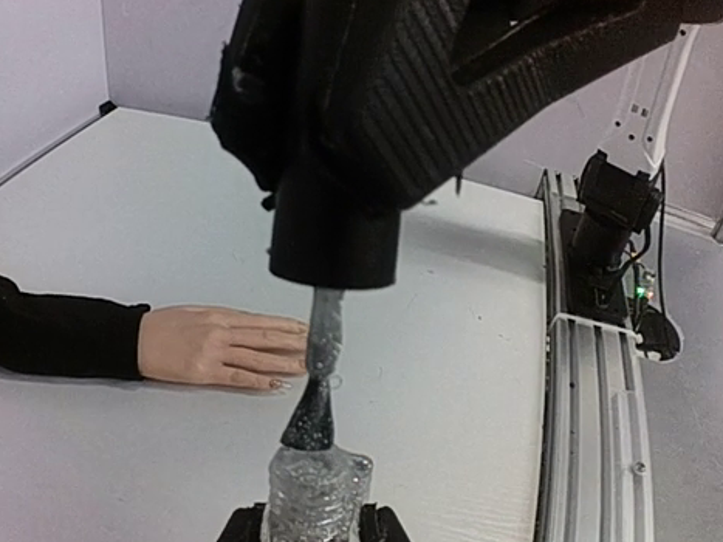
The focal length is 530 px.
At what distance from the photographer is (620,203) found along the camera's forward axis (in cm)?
49.3

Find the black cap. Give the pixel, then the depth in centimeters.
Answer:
[335, 229], 5.8 centimeters

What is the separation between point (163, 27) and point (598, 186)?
2.250ft

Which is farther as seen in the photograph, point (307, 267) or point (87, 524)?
point (87, 524)

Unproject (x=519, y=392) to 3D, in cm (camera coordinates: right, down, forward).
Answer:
(14.1, 10.7, 44.7)

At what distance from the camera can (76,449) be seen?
0.34 m

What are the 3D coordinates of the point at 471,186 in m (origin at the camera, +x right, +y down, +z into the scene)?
(0.154, -0.116, 0.719)

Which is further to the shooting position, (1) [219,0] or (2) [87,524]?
(1) [219,0]

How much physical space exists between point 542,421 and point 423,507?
0.14m

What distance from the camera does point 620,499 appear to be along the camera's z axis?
35.4 cm

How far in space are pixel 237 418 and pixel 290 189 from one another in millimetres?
367

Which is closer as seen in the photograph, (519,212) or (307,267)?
(307,267)

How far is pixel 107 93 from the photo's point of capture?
2.766 ft

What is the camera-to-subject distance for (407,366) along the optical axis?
0.46 metres

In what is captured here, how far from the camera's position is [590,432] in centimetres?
40.4

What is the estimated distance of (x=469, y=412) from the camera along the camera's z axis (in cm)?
42.4

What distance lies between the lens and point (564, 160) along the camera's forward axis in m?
0.71

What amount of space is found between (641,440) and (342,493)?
41.9 centimetres
